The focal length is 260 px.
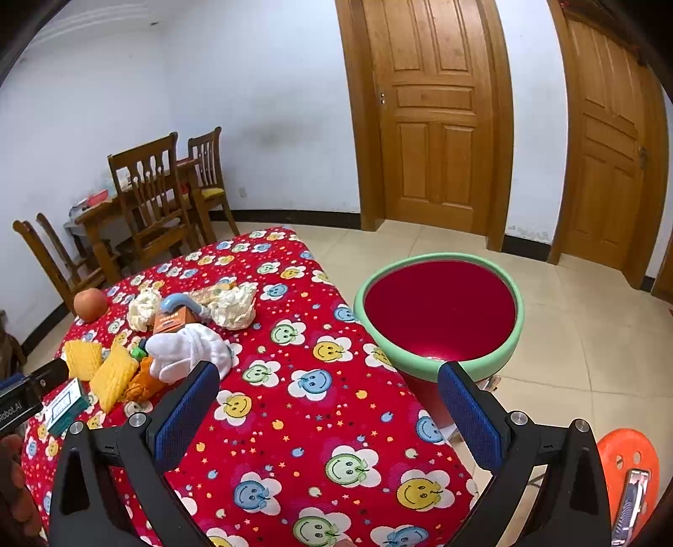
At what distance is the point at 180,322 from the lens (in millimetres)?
245

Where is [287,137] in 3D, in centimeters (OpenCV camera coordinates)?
(-31.7, -110.2, 165.9)

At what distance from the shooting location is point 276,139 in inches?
66.93

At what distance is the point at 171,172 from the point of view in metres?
1.10

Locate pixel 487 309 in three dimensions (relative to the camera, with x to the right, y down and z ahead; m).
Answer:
(0.267, 0.037, 0.385)

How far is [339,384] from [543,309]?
1.27m

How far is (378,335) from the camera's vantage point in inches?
11.53

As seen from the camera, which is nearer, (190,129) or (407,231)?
(407,231)

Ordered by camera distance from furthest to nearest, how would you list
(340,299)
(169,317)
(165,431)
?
(340,299) > (169,317) > (165,431)

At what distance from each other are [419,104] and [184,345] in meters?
1.81

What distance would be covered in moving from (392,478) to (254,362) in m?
0.17

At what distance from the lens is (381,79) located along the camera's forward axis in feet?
4.28

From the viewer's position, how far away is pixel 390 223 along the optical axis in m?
1.88

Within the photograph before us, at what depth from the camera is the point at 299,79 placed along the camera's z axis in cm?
134.0

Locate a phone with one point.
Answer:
[631, 476]

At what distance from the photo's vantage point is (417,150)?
4.972 ft

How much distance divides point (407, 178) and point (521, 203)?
0.82 m

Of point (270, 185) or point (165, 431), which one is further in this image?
point (270, 185)
